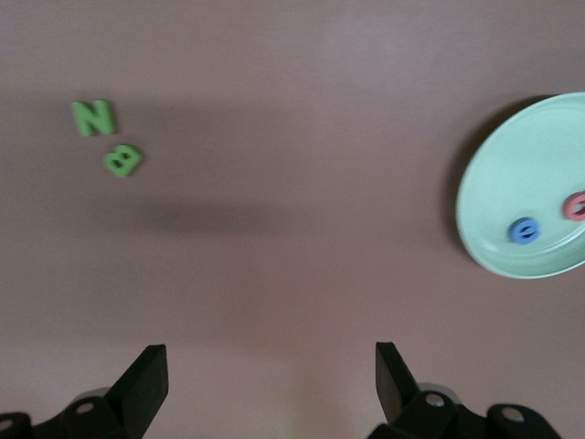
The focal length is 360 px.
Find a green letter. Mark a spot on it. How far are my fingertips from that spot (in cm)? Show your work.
Where the fingertips would meet: pixel (271, 349), depth ~ 16.4 cm
Green letter: pixel (96, 118), depth ~ 33.1 cm
Forward = object depth - fingertip depth = 33.1 - 16.4 = 16.7 cm
Right of the fingertips ~ -17.6 cm
Down from the fingertips ~ -15.6 cm
Straight-line distance = sqrt(forward**2 + right**2 + down**2) = sqrt(16.7**2 + (-17.6)**2 + (-15.6)**2) = 28.8 cm
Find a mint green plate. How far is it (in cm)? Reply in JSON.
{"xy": [526, 168], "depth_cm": 37.3}
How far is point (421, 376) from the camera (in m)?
0.478
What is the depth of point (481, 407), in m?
0.505
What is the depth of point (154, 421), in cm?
48.8
